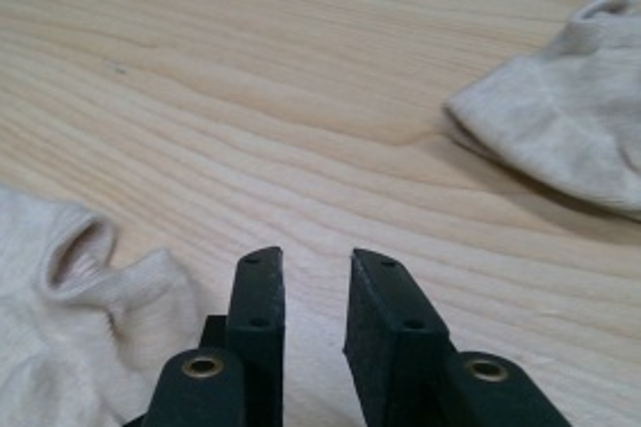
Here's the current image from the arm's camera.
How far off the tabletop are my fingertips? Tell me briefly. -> The drop is 2.9 cm.
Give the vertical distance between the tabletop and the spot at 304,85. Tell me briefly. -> It's 0.0 cm up.
